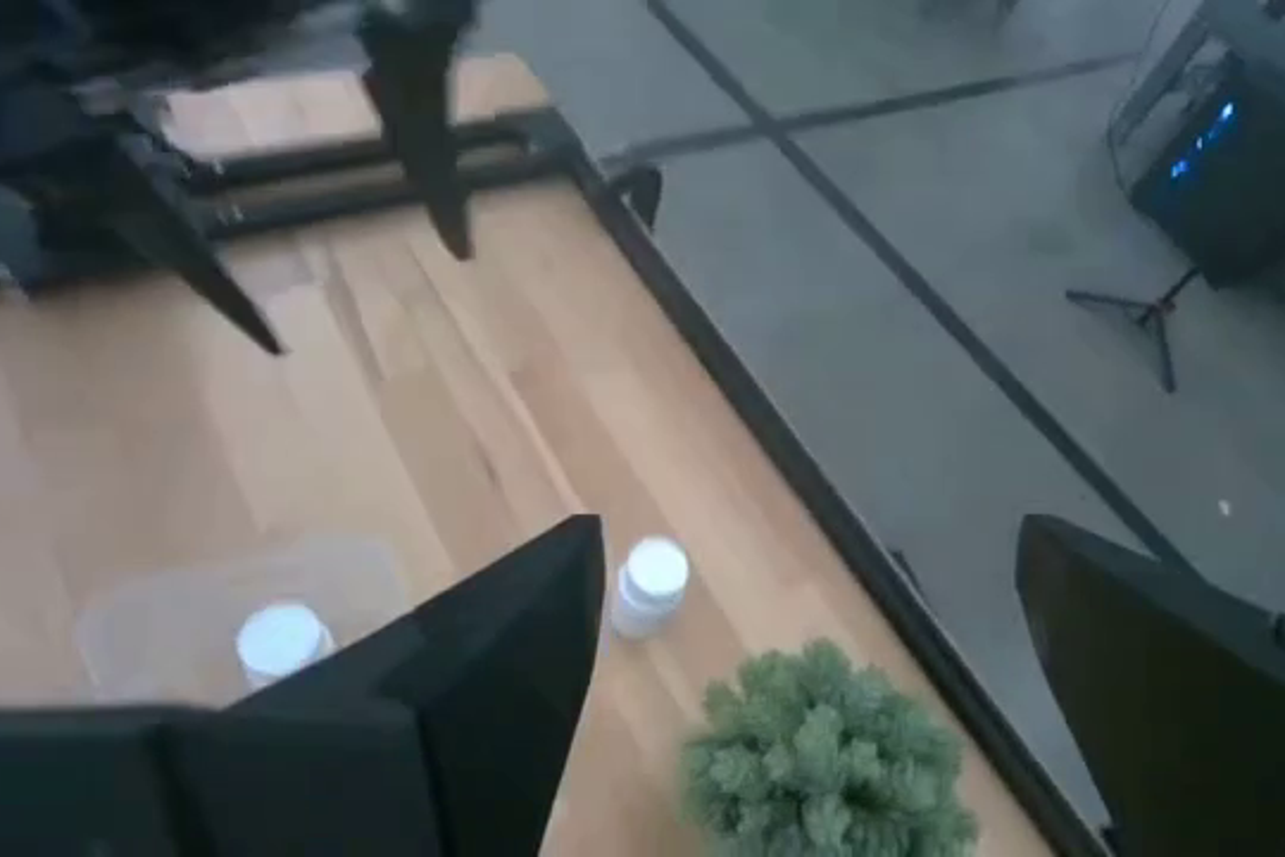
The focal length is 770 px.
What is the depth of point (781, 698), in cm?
38.0
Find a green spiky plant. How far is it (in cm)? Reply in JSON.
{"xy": [822, 762], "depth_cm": 34.3}
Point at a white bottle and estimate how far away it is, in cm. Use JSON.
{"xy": [653, 574], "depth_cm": 44.4}
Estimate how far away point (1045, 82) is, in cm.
300.5
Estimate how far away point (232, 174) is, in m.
0.598
